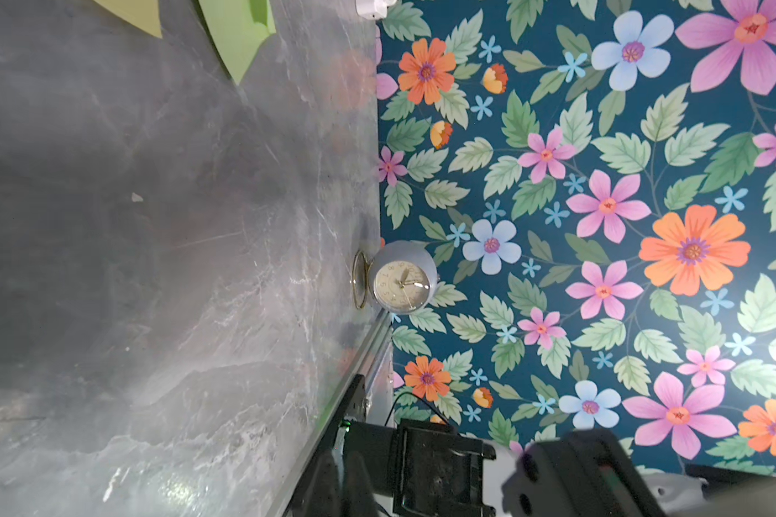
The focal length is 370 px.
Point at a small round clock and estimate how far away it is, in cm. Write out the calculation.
Location: (400, 275)
Edges: (375, 299), (419, 245)
Size in the image = sqrt((419 - 375)**2 + (299 - 245)**2) = 70 px
True size ~ 8.6 cm
Distance from the camera = focal length * true size / size in the image = 370 * 8.6 / 70 = 45.5 cm
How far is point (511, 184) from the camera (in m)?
0.580
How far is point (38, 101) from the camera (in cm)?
12.2
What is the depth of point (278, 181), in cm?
27.8
